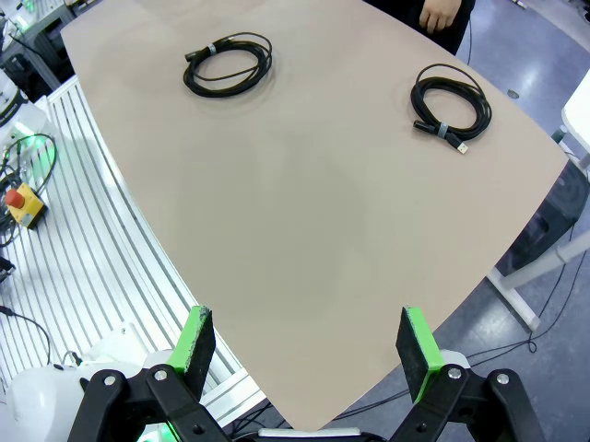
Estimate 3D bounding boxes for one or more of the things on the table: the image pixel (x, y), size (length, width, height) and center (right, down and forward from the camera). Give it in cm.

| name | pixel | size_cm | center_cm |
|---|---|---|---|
| coiled black cable | [474, 94] | [16.0, 13.5, 1.9] | [24.8, -18.4, 46.9] |

